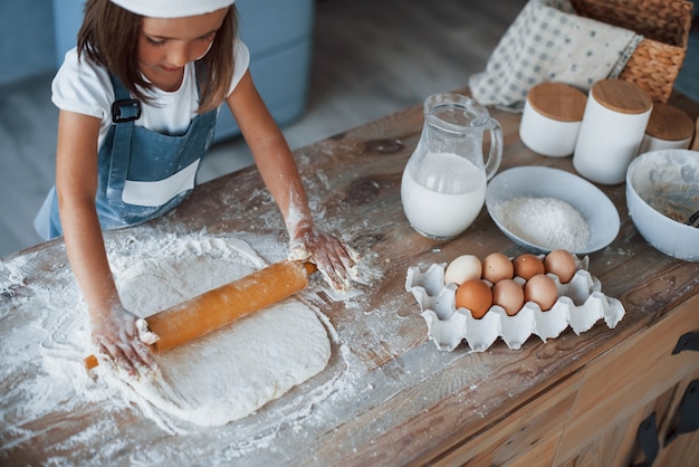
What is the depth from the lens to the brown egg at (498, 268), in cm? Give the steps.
Edges: (482, 268), (514, 268)
Actual size across the view ≈ 4.8 cm
Size in pixels = 514 - 482 = 32 px
Focal length ≈ 740 px
Depth = focal length × actual size / size in pixels = 740 × 4.8 / 32 = 111.0 cm
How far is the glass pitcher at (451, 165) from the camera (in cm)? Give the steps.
Edges: (472, 98), (430, 238)
Actual size across the view ≈ 24.2 cm
Size in pixels = √((472 - 430)² + (238 - 98)²) = 146 px
Depth = focal length × actual size / size in pixels = 740 × 24.2 / 146 = 122.7 cm
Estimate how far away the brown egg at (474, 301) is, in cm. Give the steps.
Edges: (476, 278), (476, 319)
Actual size across the view ≈ 6.0 cm
Size in pixels = 319 - 278 = 41 px
Depth = focal length × actual size / size in pixels = 740 × 6.0 / 41 = 108.3 cm
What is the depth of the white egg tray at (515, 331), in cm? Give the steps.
Edges: (418, 307), (623, 306)
Actual size across the view ≈ 30.9 cm
Size in pixels = √((623 - 418)² + (307 - 306)²) = 205 px
Depth = focal length × actual size / size in pixels = 740 × 30.9 / 205 = 111.5 cm
